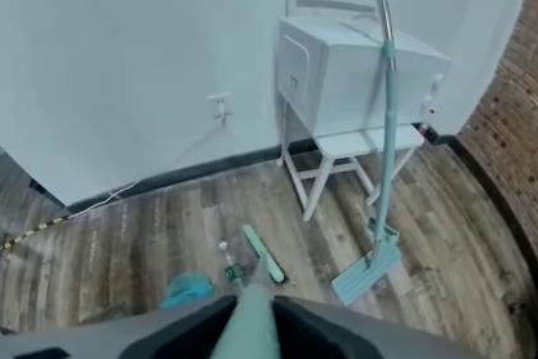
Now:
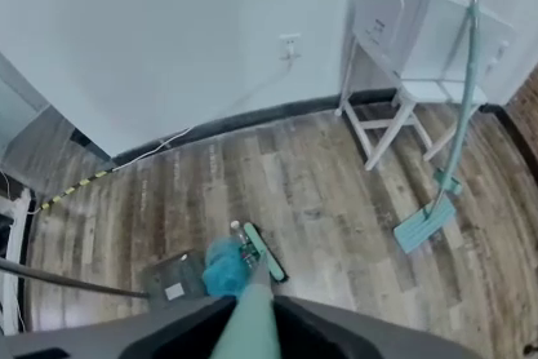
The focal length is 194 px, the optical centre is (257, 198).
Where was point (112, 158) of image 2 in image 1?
[67, 206]
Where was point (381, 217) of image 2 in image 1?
[318, 269]
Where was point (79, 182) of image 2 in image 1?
[38, 226]
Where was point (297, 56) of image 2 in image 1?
[229, 113]
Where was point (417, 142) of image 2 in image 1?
[360, 186]
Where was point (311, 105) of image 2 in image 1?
[253, 156]
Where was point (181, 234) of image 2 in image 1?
[123, 287]
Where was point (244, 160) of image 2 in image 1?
[186, 214]
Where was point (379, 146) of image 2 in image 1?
[311, 198]
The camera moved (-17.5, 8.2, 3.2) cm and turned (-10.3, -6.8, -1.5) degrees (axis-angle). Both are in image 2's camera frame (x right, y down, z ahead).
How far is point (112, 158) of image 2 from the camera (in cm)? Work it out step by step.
Same point in image 1: (67, 206)
Lens distortion: too large to triangulate
Depth ≈ 96.4 cm
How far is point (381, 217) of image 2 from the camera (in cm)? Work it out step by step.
Same point in image 1: (318, 269)
Lens distortion: too large to triangulate
Depth ≈ 71.4 cm
